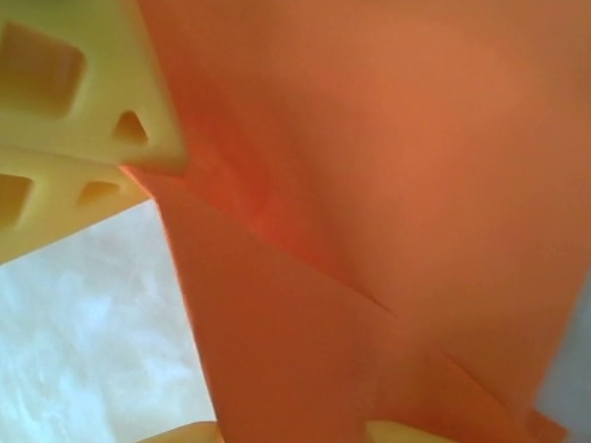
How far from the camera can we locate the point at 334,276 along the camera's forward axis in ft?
0.34

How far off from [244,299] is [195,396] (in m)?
0.03

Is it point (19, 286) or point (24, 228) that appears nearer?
point (24, 228)

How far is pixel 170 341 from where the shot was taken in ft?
0.41

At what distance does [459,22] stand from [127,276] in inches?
3.75

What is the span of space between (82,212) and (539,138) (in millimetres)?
73

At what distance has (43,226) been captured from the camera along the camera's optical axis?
7.9 centimetres

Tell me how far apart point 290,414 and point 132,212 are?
64 millimetres

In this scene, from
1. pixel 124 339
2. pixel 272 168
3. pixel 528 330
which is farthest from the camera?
pixel 124 339

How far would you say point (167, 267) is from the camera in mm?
126

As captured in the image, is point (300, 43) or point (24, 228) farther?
point (300, 43)

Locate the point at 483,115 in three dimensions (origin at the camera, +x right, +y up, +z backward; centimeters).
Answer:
(3.2, 1.8, -9.0)

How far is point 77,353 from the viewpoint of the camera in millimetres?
144

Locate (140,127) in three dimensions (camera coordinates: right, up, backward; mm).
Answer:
(-22, 14, -77)

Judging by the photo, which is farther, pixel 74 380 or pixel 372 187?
pixel 74 380

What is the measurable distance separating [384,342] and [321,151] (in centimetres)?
3.8

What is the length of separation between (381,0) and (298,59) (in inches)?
0.75

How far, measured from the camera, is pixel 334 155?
4.05 inches

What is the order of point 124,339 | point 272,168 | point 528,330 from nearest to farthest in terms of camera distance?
point 528,330
point 272,168
point 124,339

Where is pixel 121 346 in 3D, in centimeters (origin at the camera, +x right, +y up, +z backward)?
(-4.5, -3.2, -13.5)

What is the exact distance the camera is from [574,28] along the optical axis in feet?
0.27

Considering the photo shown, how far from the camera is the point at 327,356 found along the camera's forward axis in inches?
3.95

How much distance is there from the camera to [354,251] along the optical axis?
10.1 cm
